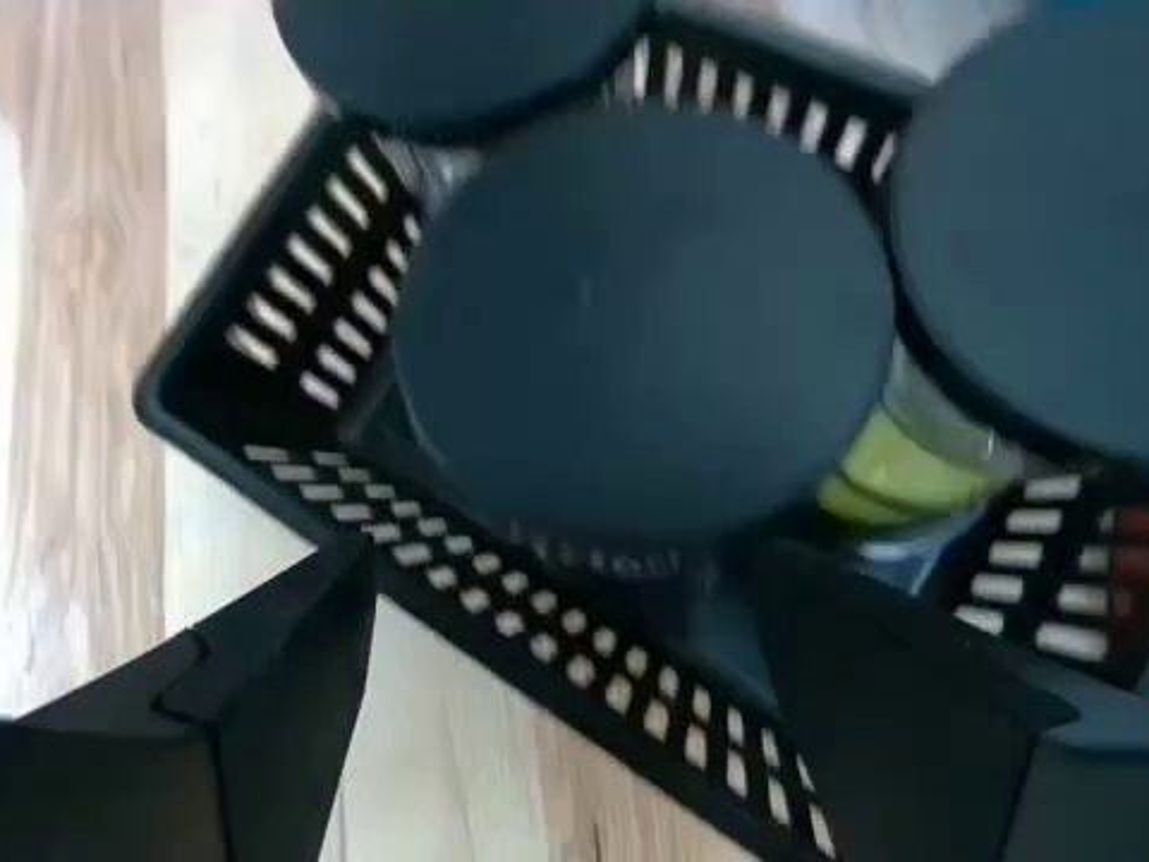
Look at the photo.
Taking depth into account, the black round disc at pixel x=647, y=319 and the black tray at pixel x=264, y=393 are 10 cm apart.
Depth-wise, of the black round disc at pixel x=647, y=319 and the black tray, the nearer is the black round disc.
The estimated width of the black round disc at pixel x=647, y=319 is 4 cm.
